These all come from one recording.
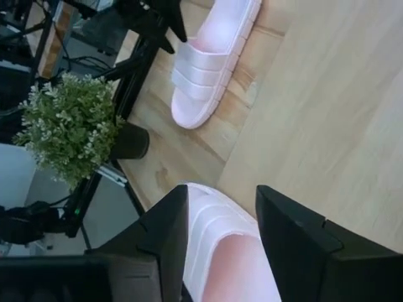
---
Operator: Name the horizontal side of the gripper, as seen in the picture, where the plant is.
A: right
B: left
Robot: B
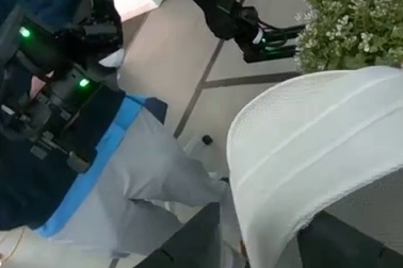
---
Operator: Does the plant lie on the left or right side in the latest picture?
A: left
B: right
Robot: B
